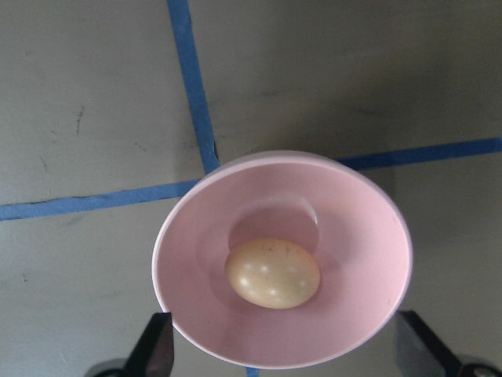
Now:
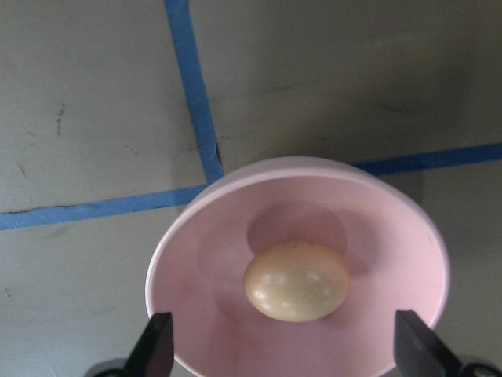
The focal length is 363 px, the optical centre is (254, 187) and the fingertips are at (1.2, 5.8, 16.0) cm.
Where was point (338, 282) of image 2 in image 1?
[314, 271]
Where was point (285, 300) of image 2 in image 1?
[267, 288]
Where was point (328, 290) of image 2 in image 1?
[304, 280]
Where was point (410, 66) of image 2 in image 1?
[379, 75]
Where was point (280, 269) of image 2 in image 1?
[262, 258]
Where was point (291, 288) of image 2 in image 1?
[271, 277]
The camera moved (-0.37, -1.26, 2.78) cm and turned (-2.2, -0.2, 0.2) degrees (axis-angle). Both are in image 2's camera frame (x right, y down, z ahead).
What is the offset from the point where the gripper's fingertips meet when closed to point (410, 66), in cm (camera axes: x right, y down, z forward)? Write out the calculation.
Same point in image 1: (379, 75)
Lens distortion: small
Corrected for the turn = (379, 75) rotated by (2.2, 0.2, -0.2) degrees = (382, 59)
Disparity in x = 382 - 410 = -28 px
Pixels from centre = 382 - 254 = 128 px
Depth = (focal length * move right - pixels from centre * move ahead) / disparity = (363 * (-0.37) - 128 * 2.78) / (-28) = (-134.31 - 355.84) / (-28) = -490.15 / (-28) = 17.5 cm
Right of the camera = (x - centre x) * depth / focal length = (410 - 254) * 17.5 / 363 = 7.5 cm
Down from the camera = (y - centre y) * depth / focal length = (66 - 187) * 17.5 / 363 = -5.8 cm
From the fingertips = (right, down, depth) - fingertips = (7.5, -5.8, 17.5) - (1.2, 5.8, 16.0) = (6.3, -11.6, 1.5) cm
Is that point where the fingertips would close? no
